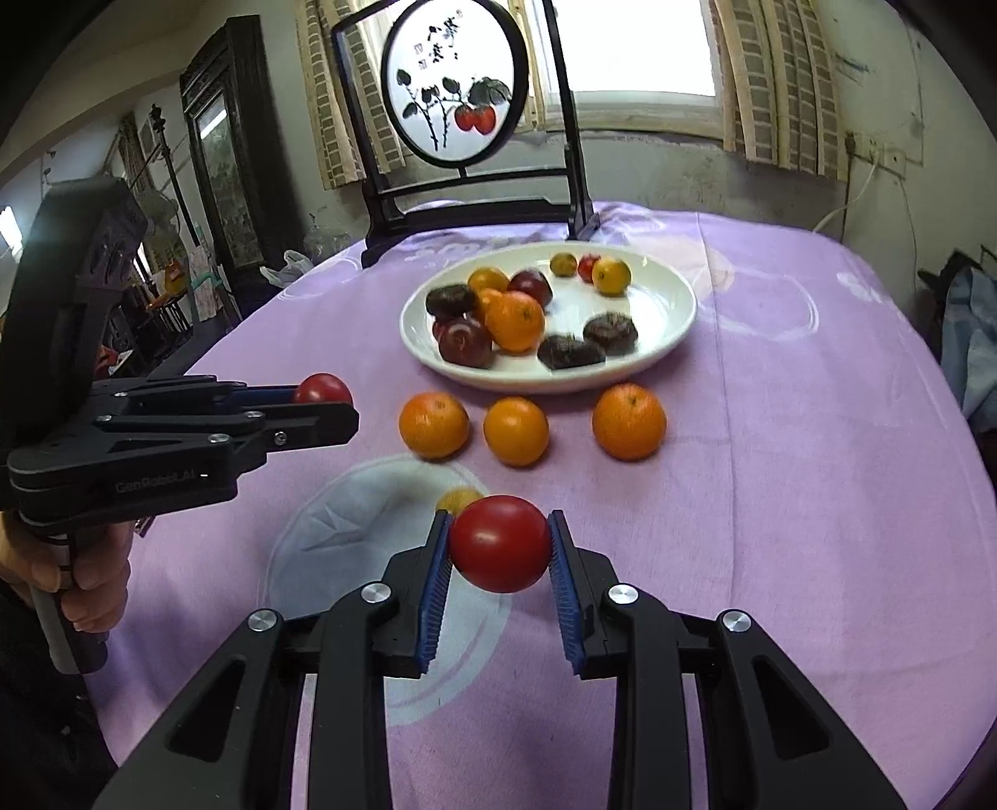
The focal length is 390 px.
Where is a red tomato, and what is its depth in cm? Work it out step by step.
Pixel: (500, 538)
Edge pixels: (448, 543), (551, 543)
Size in the image = 551 - 448 = 103 px
True size ≈ 2.9 cm
Distance = focal length · true size / size in the image = 390 · 2.9 / 103 = 11.0 cm
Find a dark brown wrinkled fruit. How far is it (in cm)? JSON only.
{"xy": [610, 330], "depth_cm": 26.6}
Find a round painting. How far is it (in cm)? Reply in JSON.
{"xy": [434, 100], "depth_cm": 40.0}
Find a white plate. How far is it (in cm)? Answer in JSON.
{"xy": [659, 299], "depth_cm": 31.5}
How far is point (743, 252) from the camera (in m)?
0.372
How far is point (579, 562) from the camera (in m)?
0.090
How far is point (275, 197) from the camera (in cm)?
119.6
